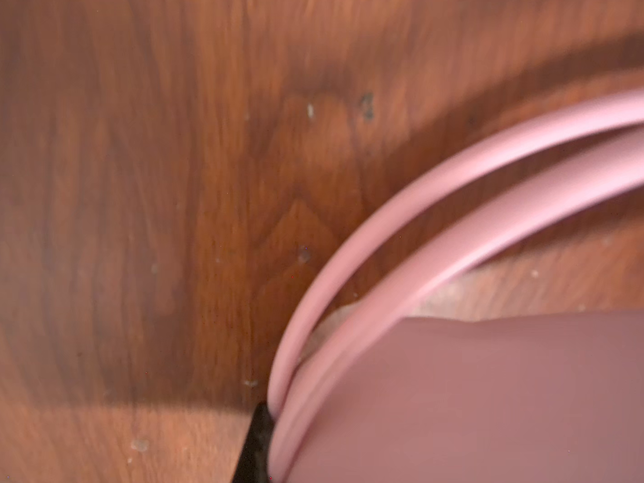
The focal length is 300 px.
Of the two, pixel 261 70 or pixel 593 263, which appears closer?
pixel 261 70

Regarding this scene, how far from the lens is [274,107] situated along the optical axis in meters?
0.065

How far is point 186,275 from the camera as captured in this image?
75 mm

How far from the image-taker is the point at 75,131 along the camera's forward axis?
0.059 m

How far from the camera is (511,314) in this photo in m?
0.098

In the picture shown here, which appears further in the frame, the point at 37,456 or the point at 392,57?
the point at 37,456

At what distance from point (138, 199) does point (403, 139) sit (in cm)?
6.3

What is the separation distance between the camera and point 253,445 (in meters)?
0.070

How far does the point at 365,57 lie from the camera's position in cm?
6.5

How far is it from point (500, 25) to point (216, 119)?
6.1 cm

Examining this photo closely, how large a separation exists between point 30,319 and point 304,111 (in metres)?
0.088

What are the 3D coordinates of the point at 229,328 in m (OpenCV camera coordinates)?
(-0.027, 0.023, 0.084)

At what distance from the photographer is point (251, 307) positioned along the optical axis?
82 mm

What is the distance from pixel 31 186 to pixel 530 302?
134 millimetres

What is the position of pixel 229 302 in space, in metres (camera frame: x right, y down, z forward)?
(-0.026, 0.016, 0.081)

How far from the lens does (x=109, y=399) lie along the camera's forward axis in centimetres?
8.6

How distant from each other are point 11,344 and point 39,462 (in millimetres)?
48

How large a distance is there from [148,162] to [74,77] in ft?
0.066

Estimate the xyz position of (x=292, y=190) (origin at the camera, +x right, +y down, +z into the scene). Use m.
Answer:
(-0.008, -0.011, 0.073)

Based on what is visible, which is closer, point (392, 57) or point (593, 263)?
point (392, 57)

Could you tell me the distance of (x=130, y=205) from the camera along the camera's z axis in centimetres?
6.7
